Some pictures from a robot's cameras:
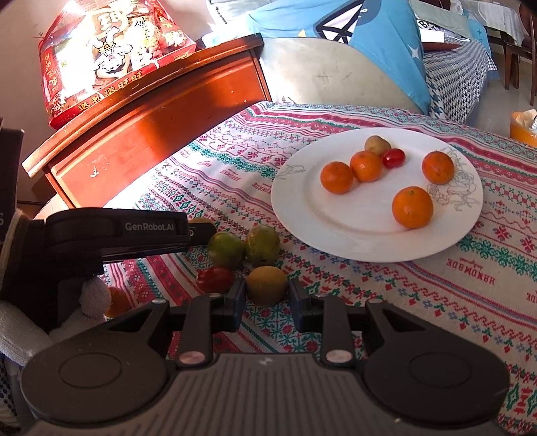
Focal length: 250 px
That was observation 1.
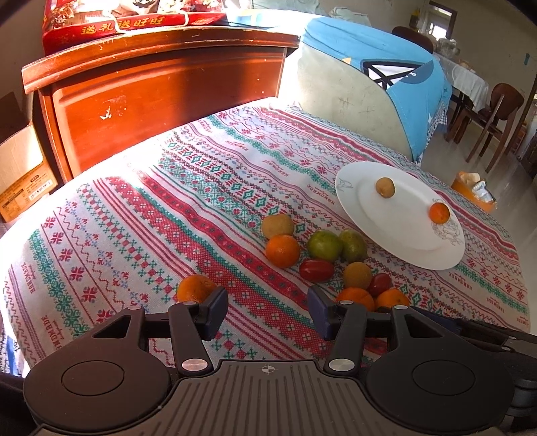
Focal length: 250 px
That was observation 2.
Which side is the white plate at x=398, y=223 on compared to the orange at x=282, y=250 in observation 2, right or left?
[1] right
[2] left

1

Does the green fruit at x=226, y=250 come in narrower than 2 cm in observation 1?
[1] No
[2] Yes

1

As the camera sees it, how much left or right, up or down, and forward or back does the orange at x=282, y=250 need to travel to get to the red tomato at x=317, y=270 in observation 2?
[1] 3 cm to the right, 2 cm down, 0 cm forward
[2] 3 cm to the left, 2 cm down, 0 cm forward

1

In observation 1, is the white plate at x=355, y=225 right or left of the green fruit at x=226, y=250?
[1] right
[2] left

1

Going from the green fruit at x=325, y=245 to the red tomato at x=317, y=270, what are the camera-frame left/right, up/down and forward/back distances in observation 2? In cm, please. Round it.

1 cm to the left, 2 cm down, 1 cm back

